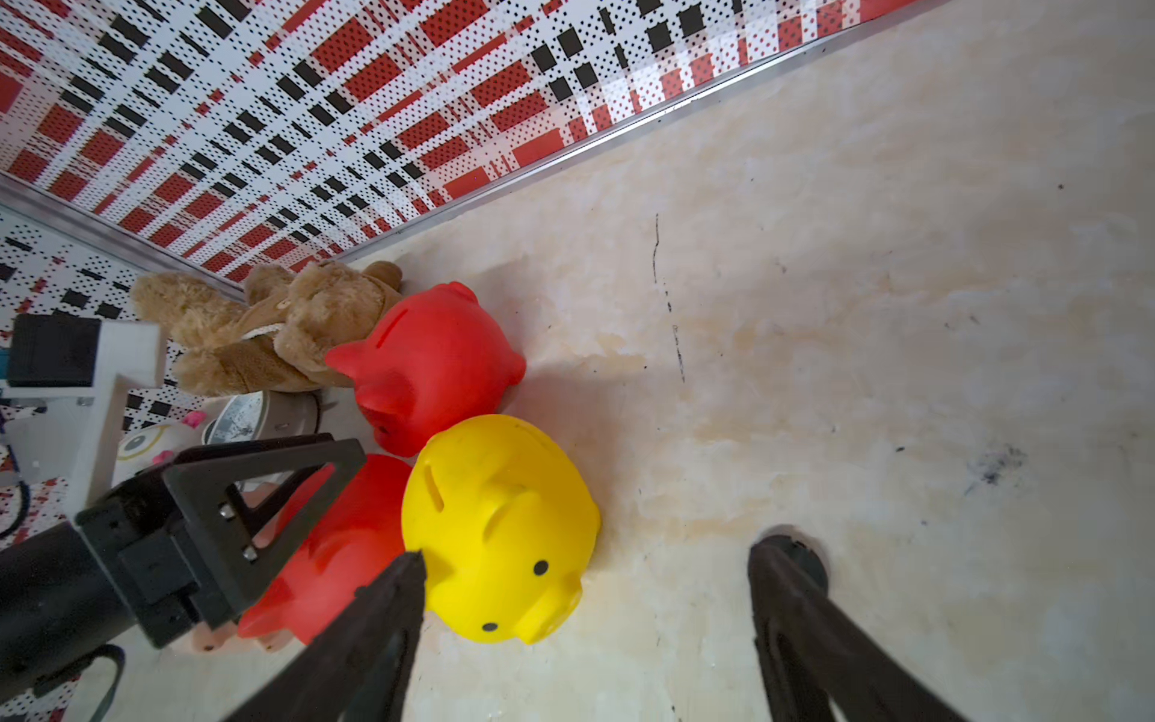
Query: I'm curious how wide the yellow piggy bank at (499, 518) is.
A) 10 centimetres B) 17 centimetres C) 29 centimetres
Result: A
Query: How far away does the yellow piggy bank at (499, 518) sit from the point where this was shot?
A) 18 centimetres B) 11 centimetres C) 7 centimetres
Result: A
